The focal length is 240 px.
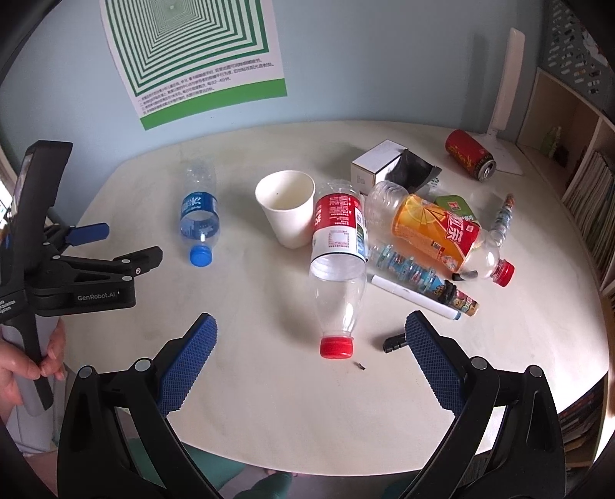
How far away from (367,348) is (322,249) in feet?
0.397

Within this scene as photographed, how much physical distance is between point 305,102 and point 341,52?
0.562 ft

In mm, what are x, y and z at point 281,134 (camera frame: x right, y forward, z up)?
(-72, 536, 291)

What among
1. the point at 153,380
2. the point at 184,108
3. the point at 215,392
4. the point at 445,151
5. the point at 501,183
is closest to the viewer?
the point at 153,380

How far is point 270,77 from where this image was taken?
47.2cm

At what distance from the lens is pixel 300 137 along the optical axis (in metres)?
0.516

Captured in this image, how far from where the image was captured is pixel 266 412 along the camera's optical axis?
20.9 cm

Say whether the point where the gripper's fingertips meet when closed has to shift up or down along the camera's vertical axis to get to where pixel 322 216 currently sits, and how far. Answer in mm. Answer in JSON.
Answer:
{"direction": "up", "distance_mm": 77}

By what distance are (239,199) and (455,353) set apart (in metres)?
0.405

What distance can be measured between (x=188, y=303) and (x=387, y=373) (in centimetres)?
27.4

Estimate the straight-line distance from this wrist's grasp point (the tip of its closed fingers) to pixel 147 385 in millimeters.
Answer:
93

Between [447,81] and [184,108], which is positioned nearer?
[447,81]

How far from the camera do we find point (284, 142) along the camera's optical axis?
509 millimetres

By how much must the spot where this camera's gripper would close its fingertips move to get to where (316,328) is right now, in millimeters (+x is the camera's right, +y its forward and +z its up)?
(6, 133, -53)

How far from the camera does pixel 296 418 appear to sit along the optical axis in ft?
0.669

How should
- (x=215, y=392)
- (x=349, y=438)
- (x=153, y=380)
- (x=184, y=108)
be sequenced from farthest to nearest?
(x=184, y=108)
(x=215, y=392)
(x=349, y=438)
(x=153, y=380)

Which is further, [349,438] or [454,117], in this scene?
[454,117]

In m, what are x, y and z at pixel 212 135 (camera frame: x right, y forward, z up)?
(-0.291, 0.599, 0.344)

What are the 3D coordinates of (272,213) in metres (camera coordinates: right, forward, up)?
(-0.043, 0.264, 0.042)

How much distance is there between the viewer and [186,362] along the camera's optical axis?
78 mm

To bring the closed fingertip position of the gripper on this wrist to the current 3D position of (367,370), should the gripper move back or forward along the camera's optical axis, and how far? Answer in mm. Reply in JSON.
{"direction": "forward", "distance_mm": 97}

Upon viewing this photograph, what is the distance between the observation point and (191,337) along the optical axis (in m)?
0.086

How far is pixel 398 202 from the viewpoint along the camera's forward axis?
0.280 meters

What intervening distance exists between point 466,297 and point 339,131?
0.461m

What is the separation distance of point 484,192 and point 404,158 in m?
0.182

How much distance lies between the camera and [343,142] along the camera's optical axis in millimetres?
482

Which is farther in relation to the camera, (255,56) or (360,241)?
(255,56)
